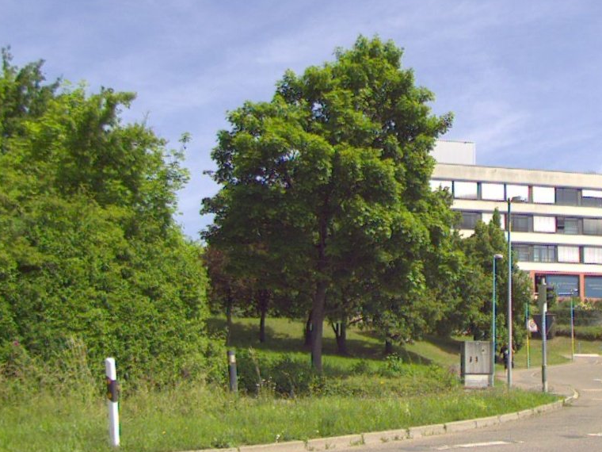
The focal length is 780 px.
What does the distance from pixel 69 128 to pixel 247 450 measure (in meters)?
11.2

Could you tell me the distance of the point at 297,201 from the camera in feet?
64.9

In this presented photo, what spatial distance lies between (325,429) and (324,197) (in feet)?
40.1

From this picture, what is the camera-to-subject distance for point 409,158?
70.8 feet

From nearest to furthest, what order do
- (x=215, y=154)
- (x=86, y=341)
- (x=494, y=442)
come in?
(x=494, y=442), (x=86, y=341), (x=215, y=154)

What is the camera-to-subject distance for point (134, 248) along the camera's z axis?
665 inches

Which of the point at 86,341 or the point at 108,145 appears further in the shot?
the point at 108,145

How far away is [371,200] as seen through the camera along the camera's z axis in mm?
20702

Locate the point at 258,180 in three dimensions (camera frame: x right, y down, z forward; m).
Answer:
(-1.06, -1.09, 20.18)

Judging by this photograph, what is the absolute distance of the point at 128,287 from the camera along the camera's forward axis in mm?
16458

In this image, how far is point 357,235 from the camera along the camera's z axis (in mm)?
21292

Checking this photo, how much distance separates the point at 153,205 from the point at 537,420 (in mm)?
9551

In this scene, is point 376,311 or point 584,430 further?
point 376,311

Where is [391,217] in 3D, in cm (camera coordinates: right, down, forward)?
(232, -18, 1990)

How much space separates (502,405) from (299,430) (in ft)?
18.2

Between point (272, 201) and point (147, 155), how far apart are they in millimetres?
3339

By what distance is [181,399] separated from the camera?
452 inches

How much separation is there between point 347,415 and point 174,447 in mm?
2945

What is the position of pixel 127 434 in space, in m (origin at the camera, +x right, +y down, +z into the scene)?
(-1.99, 2.30, 8.87)

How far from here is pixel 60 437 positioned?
867cm

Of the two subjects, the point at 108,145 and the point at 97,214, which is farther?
the point at 108,145

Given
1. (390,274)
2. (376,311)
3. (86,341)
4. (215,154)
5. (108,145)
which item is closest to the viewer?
(86,341)

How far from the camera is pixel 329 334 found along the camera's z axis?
52.9 meters
